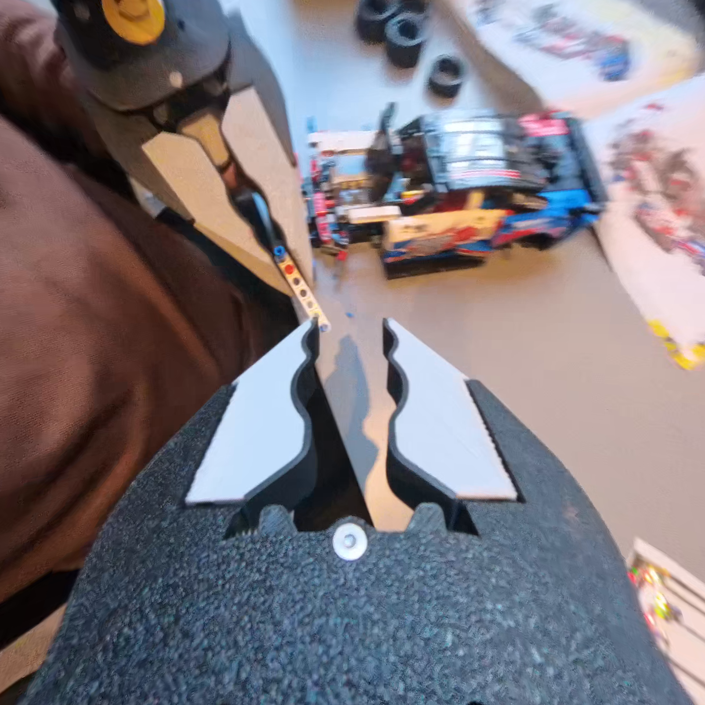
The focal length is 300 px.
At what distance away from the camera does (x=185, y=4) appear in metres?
0.137

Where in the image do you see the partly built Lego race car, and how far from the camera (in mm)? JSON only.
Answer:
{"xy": [458, 191], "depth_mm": 222}

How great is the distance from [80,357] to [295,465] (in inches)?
7.93

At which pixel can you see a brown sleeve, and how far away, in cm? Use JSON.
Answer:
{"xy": [95, 305], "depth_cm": 20.1}

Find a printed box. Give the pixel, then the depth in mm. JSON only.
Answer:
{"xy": [572, 42], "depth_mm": 316}

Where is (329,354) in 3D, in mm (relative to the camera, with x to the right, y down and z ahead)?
(-21, 1, 265)

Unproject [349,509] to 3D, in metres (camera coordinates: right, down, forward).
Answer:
(-0.003, 0.151, 0.284)

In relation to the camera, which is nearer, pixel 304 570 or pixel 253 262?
pixel 304 570

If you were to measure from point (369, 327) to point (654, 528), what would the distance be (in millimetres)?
297

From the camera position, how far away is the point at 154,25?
13.6 centimetres

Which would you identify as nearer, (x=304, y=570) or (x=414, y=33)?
(x=304, y=570)

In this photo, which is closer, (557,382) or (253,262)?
(253,262)

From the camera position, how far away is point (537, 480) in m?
0.066

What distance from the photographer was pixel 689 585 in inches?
9.59

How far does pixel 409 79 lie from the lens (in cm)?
32.7

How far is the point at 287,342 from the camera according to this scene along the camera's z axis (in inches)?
4.55

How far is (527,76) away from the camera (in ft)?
0.969

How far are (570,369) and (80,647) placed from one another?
336mm

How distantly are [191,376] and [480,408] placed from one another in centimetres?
23.9

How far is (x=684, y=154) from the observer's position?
0.966 ft
